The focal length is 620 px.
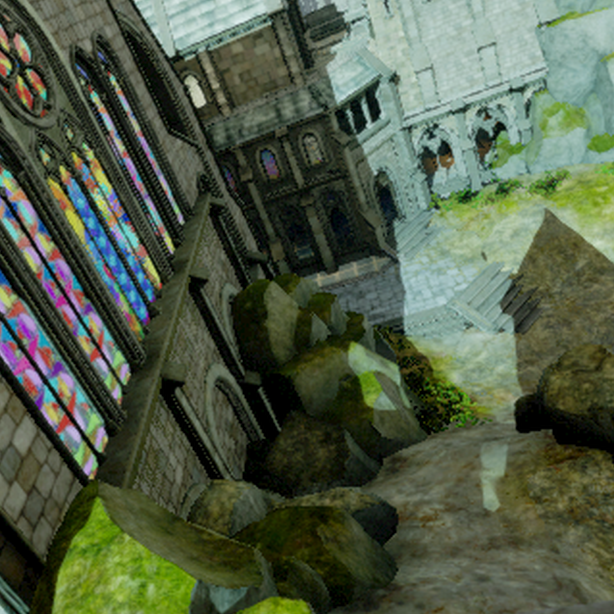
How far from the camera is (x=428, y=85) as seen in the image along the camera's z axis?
35431 millimetres

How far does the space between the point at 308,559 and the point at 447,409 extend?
15283mm

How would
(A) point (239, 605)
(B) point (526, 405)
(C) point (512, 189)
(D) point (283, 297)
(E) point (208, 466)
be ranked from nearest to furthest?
(A) point (239, 605) → (E) point (208, 466) → (B) point (526, 405) → (D) point (283, 297) → (C) point (512, 189)

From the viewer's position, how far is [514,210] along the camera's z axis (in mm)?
35450

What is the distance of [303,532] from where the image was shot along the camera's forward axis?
36.4 ft

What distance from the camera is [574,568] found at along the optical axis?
12.3 m

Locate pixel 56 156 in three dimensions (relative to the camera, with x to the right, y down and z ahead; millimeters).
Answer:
(-5979, -3578, 13861)

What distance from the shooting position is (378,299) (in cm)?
3385

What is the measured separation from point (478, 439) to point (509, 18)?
81.5 feet

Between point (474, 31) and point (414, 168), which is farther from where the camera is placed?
point (414, 168)

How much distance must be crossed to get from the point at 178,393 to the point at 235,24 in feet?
75.8

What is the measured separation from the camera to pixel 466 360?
94.6ft

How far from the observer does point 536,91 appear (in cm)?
3631

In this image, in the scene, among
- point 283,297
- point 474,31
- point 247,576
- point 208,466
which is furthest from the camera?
point 474,31

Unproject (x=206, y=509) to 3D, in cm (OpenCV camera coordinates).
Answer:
(-227, 443, 1351)

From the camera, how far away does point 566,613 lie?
0.80m

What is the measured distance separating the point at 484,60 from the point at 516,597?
31.1 m

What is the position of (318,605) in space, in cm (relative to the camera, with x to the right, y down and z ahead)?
(11, 444, 946)

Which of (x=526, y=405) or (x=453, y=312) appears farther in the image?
(x=453, y=312)

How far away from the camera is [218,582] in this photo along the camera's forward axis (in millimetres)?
7719

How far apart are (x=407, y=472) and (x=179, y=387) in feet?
24.7

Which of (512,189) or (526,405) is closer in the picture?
(526,405)

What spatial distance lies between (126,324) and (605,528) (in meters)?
11.1
